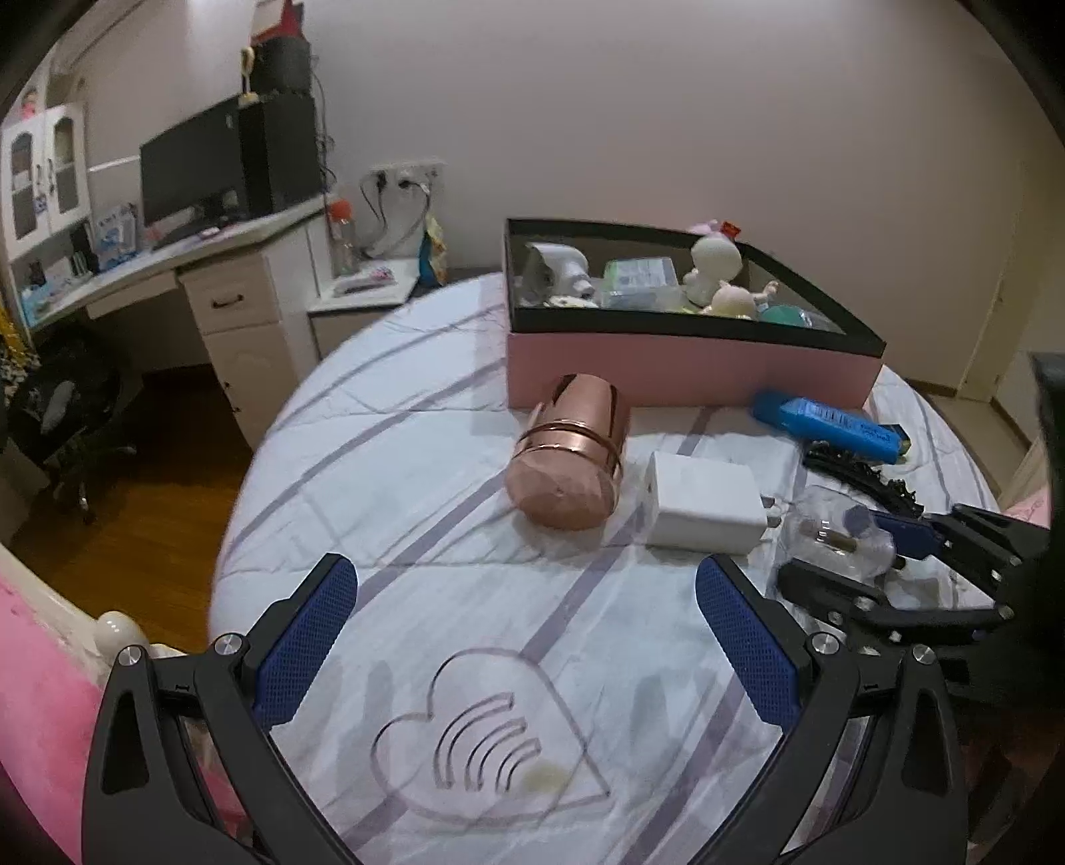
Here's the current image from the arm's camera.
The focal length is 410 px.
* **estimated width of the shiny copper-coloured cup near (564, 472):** 4.0 centimeters.
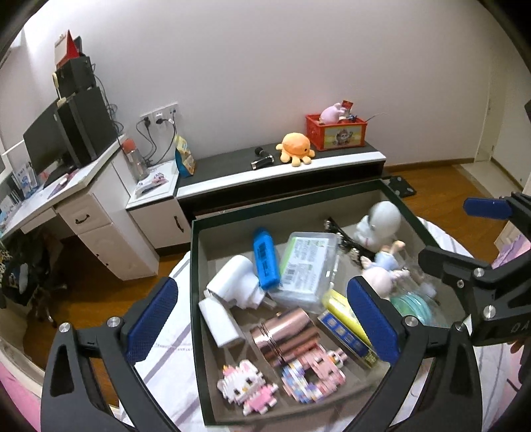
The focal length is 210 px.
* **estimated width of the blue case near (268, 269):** 2.4 centimeters.
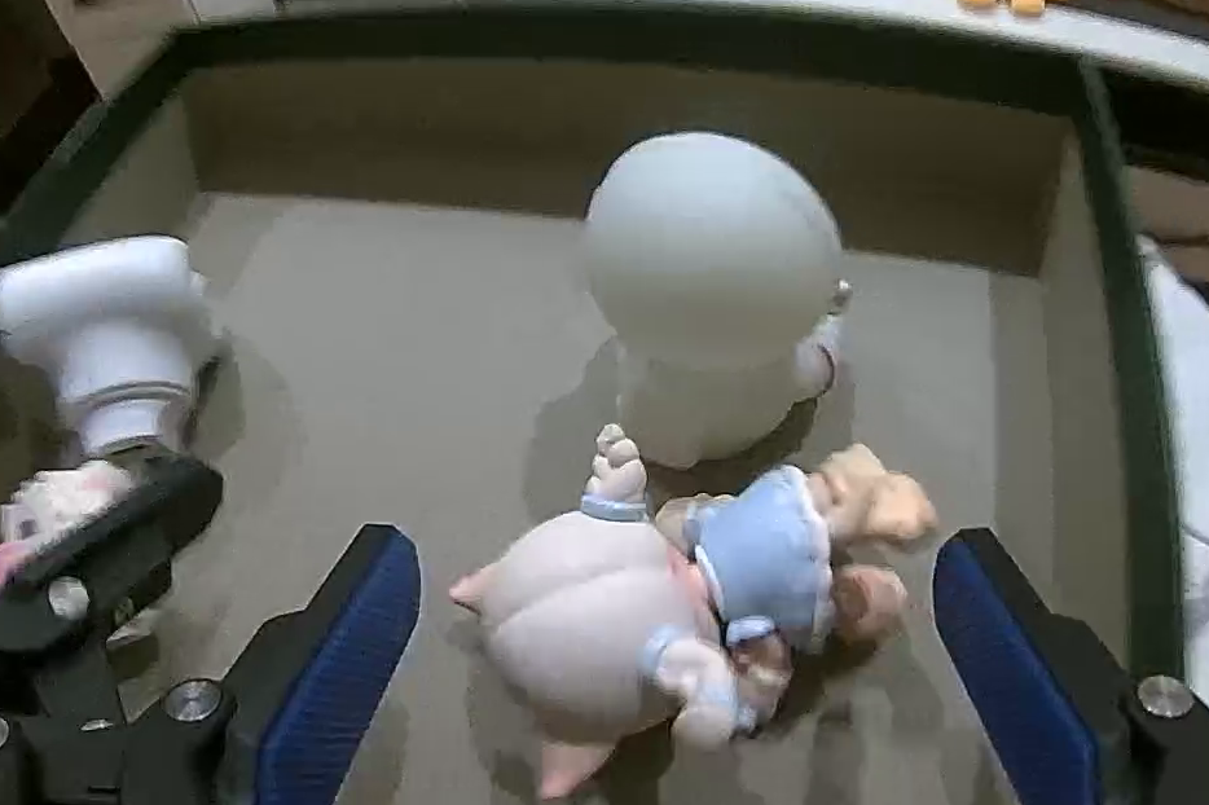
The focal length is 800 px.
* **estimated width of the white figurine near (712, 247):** 4.2 centimeters.
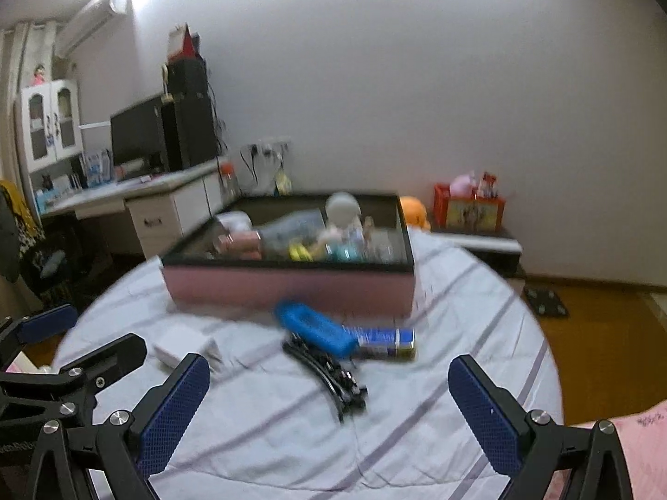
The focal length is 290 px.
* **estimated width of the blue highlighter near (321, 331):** 2.6 centimeters.
